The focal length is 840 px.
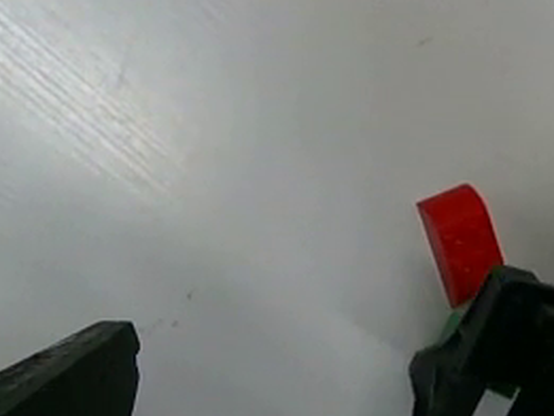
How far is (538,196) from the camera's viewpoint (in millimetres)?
468

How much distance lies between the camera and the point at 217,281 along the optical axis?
1.416 ft

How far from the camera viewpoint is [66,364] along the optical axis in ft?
0.411

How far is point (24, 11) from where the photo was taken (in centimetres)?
40.9

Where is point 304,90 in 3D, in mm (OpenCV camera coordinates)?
(15, -61, 437)

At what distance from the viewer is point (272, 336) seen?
0.438 meters

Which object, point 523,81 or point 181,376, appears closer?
point 181,376

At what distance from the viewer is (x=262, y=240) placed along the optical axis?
43.5 centimetres

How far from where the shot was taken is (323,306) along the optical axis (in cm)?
44.3

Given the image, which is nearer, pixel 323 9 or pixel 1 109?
pixel 1 109

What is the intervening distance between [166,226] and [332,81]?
0.113 m

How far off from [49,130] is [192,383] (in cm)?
14.2

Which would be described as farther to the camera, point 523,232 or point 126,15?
point 523,232

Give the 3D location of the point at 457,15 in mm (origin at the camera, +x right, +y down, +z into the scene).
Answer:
(99, -105, 453)

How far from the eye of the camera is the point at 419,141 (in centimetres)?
45.1

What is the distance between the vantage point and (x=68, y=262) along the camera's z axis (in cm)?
41.7

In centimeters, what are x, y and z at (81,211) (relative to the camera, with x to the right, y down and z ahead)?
(-9.3, 0.2, 41.7)

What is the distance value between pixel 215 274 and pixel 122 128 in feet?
0.279

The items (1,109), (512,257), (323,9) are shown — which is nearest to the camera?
(1,109)

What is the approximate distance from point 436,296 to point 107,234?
177 millimetres

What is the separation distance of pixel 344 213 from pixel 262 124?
0.208ft

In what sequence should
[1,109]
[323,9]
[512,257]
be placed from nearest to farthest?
[1,109] → [323,9] → [512,257]

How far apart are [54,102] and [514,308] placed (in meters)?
0.235
